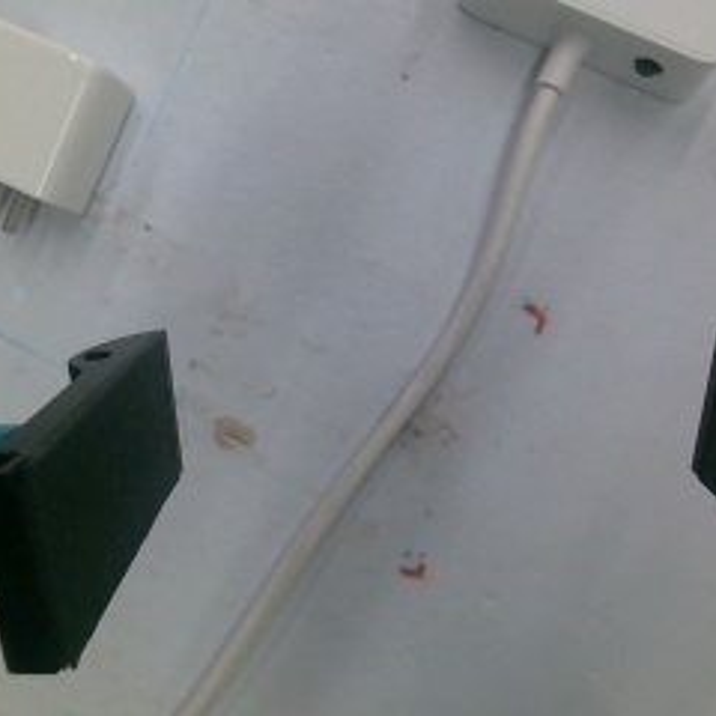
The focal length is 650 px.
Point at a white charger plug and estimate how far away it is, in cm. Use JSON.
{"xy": [43, 105], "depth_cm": 21.1}
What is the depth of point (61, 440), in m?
0.073
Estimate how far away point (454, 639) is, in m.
0.224
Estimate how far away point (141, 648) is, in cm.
23.6
